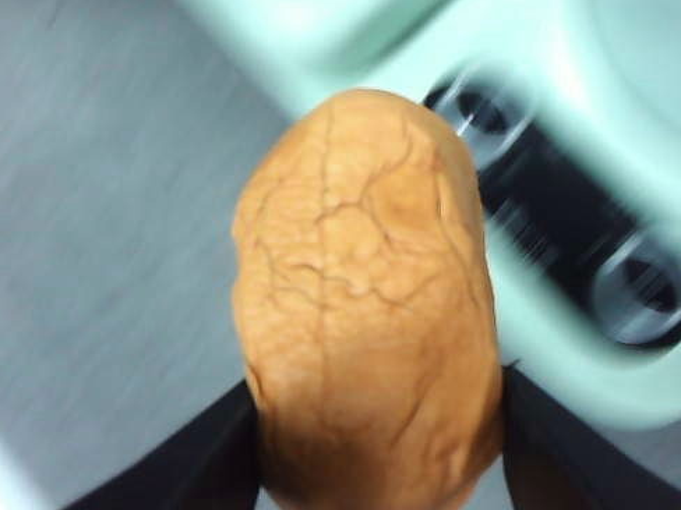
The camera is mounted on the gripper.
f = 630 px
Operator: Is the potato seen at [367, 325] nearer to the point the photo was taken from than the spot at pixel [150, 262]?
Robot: Yes
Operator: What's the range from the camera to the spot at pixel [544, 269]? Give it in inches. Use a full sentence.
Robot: Measured from the camera, the spot at pixel [544, 269] is 9.4 inches away.
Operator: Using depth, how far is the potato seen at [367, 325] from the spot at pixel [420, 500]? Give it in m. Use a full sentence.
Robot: The distance of the potato seen at [367, 325] from the spot at pixel [420, 500] is about 0.029 metres.
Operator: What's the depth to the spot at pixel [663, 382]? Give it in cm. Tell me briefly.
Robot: The spot at pixel [663, 382] sits 23.0 centimetres from the camera.
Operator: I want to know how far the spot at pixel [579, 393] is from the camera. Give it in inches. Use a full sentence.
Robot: The spot at pixel [579, 393] has a depth from the camera of 9.2 inches.
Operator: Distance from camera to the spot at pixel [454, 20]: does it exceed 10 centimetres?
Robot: Yes
